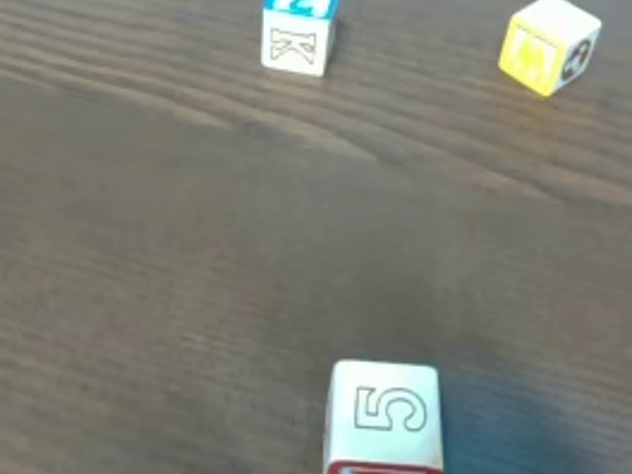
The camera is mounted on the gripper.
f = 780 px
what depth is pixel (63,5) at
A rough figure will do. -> 0.37m
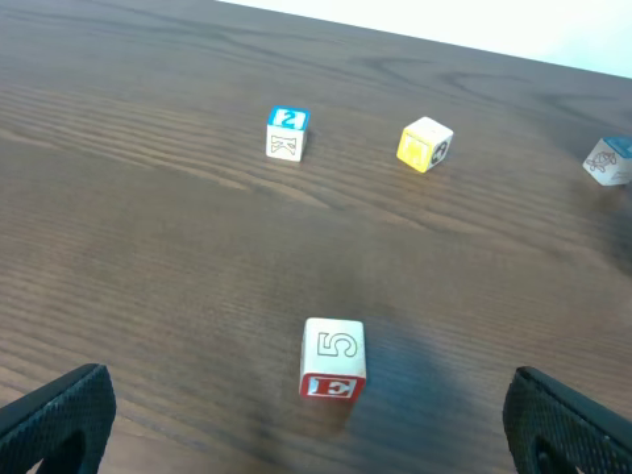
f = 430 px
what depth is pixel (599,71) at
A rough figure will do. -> 0.56m
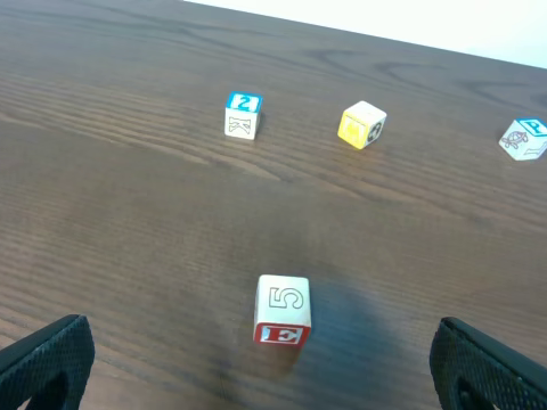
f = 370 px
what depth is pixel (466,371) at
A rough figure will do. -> 0.08m
